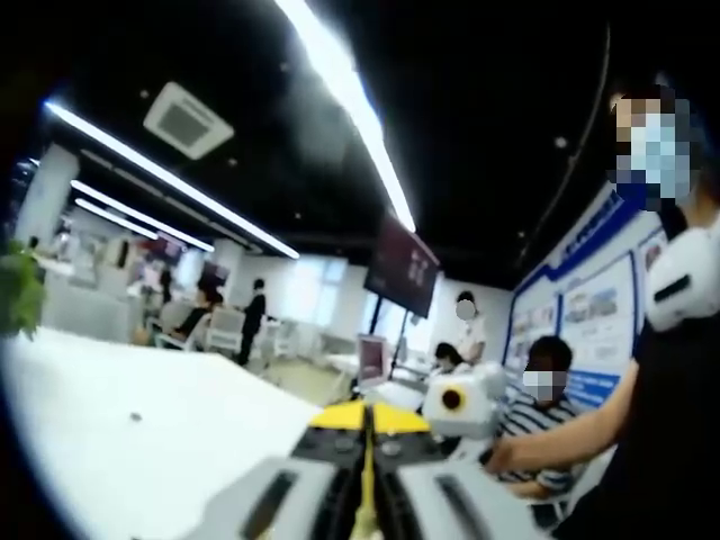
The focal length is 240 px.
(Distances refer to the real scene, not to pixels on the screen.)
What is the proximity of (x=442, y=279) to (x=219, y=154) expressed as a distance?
444.3 centimetres

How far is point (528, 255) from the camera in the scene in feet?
10.19

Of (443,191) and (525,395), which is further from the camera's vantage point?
(443,191)

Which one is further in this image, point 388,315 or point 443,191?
point 388,315

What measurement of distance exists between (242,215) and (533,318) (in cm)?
519.4

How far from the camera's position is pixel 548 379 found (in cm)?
68.4

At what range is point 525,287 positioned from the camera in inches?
127.74

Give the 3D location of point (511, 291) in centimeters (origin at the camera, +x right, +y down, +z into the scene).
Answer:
(275.6, -2.3, 401.4)

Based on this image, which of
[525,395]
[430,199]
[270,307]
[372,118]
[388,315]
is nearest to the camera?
[525,395]

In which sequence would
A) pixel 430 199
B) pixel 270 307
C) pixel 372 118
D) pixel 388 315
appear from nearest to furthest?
pixel 372 118 < pixel 430 199 < pixel 388 315 < pixel 270 307

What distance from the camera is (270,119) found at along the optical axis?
69.15 inches

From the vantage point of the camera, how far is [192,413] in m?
0.46

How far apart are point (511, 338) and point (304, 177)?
4.05 metres

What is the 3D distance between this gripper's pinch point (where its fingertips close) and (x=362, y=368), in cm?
88.5

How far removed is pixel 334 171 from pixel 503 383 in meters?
2.96

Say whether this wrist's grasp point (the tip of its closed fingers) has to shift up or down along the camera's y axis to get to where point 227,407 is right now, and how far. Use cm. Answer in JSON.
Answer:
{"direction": "down", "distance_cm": 31.7}

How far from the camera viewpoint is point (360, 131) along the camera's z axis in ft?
5.17

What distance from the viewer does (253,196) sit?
11.022 ft

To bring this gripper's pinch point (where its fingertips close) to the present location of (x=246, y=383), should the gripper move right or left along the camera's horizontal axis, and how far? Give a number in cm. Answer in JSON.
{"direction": "left", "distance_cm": 53.3}

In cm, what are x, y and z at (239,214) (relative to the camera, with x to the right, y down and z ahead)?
(-251.4, -151.4, 384.6)

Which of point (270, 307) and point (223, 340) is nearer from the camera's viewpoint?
point (223, 340)

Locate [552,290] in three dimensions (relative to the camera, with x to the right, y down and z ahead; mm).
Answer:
(2125, -27, 2135)

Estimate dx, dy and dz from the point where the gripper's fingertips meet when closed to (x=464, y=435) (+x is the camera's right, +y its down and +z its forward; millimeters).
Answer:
(92, 86, 58)

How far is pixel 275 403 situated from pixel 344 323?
392.7 cm

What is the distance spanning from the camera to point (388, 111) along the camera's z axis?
5.252 feet

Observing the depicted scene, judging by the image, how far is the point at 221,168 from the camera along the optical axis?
2.59 metres

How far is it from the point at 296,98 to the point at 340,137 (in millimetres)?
663
